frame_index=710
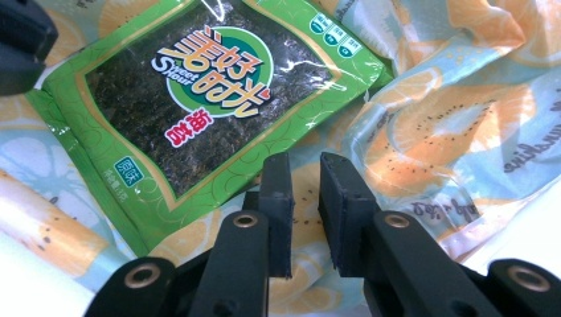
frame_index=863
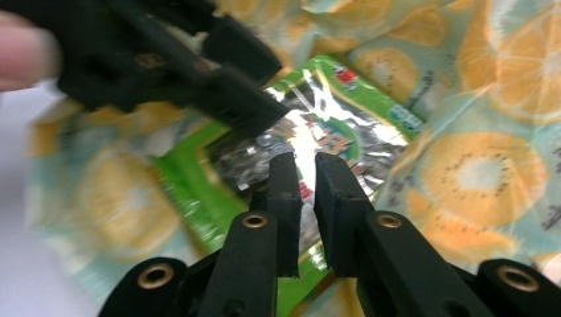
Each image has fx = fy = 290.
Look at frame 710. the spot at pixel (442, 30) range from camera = 130 mm
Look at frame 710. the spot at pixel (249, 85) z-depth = 131 mm
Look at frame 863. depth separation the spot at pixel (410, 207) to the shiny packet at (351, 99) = 51 mm
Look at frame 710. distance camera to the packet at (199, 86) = 132 mm
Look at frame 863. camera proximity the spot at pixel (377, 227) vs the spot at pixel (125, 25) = The spot at pixel (377, 227)
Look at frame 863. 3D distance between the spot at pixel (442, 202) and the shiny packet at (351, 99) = 81 mm
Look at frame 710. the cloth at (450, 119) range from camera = 104 mm
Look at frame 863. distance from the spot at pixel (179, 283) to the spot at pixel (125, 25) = 81 mm
